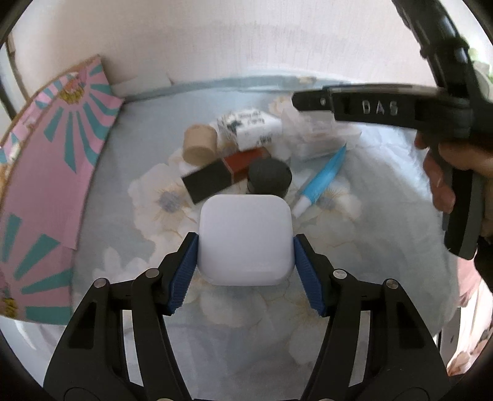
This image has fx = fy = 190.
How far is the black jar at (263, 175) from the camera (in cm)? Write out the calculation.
True span: about 4.0 cm
Edge pixels: (247, 173), (291, 179)
Apparent span = sqrt((291 - 247)^2 + (179 - 173)^2) = 44 px
Depth = focal length * true span / apparent span = 190 * 4.0 / 44 = 17.3 cm
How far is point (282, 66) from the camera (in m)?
0.236
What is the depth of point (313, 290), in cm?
7.6
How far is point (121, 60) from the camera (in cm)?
18.7
